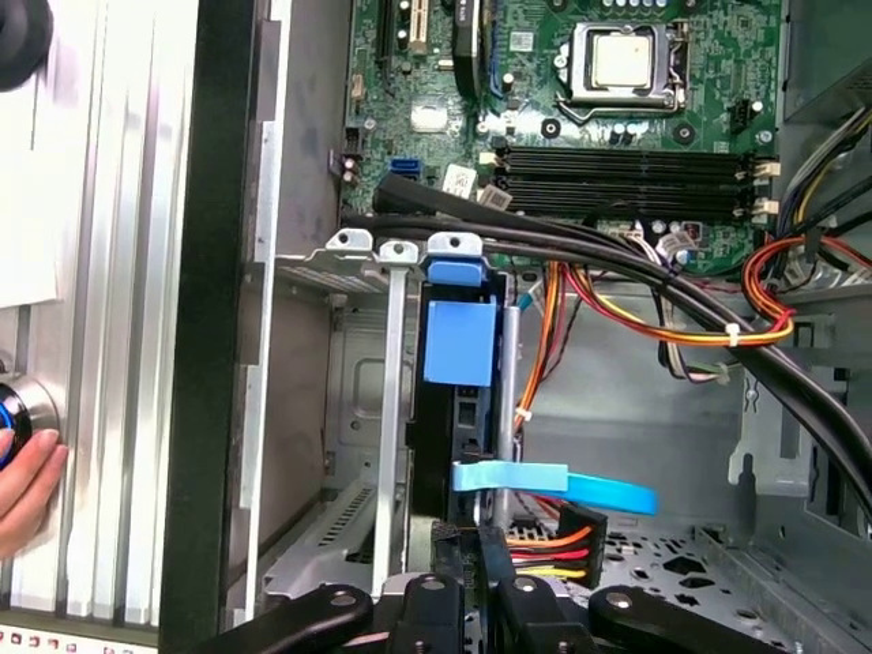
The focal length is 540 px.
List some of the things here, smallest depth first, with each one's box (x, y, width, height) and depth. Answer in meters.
black power connector: [557, 503, 51, 86], 0.177 m
thick black cable: [372, 218, 500, 298], 0.196 m
thick black cable: [342, 210, 293, 42], 0.248 m
thick black cable: [373, 173, 256, 76], 0.252 m
thick black cable: [788, 176, 84, 60], 0.283 m
silver computer processor: [591, 34, 62, 55], 0.303 m
green motherboard: [343, 0, 439, 275], 0.317 m
white paper sheet: [0, 144, 59, 165], 0.353 m

